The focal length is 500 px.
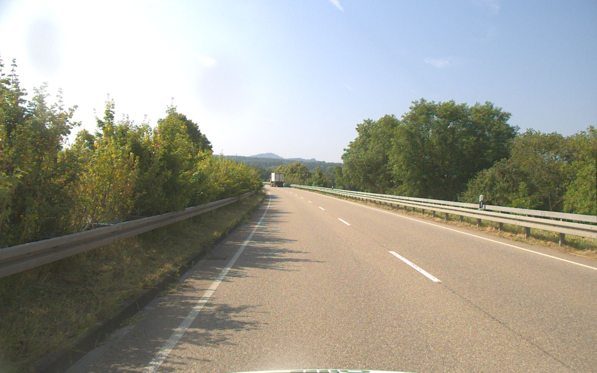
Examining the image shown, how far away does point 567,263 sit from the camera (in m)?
10.6

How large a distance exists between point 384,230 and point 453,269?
8.31m

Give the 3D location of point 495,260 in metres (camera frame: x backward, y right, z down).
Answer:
(-10.90, 4.16, 1.59)

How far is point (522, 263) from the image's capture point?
1049cm

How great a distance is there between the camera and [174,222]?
12.3 meters

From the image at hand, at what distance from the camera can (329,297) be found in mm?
7081

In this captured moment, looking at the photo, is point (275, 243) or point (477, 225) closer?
point (275, 243)

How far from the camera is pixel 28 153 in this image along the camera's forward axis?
5.73m

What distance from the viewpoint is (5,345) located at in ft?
12.9

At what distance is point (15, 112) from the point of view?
6093 mm

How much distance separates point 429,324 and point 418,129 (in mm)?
70347

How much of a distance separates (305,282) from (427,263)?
10.9ft

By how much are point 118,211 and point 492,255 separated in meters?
8.32

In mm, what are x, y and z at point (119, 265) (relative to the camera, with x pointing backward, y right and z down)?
(-7662, -2805, 1201)

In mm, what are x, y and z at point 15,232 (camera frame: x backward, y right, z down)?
(-5655, -3239, 524)

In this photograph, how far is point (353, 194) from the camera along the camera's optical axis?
52.3m

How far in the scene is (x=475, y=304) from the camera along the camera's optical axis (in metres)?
6.67

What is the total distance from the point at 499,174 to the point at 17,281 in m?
58.6

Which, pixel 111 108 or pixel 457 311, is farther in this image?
pixel 111 108

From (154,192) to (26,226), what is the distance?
194 inches

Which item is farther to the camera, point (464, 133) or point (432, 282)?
point (464, 133)

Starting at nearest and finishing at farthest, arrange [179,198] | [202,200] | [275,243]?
[179,198], [275,243], [202,200]

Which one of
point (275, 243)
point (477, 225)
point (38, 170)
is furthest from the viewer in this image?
point (477, 225)
